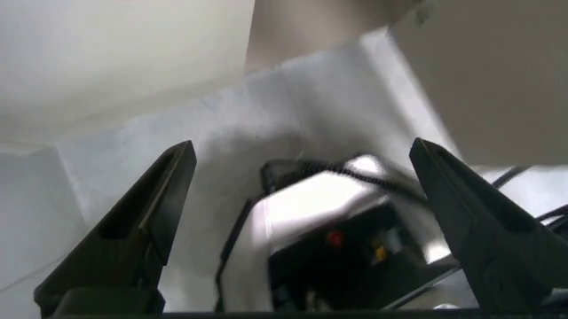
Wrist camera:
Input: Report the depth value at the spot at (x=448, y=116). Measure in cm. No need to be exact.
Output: 64
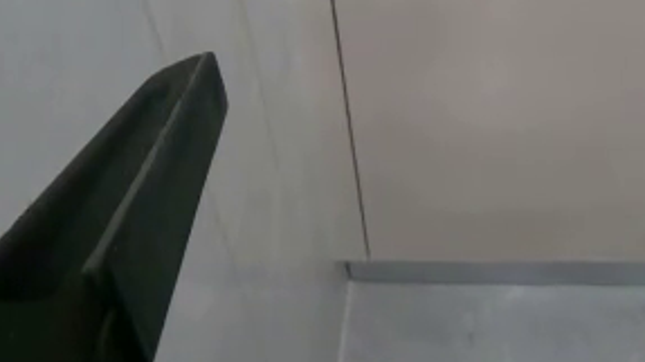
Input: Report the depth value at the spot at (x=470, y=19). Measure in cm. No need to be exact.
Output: 52
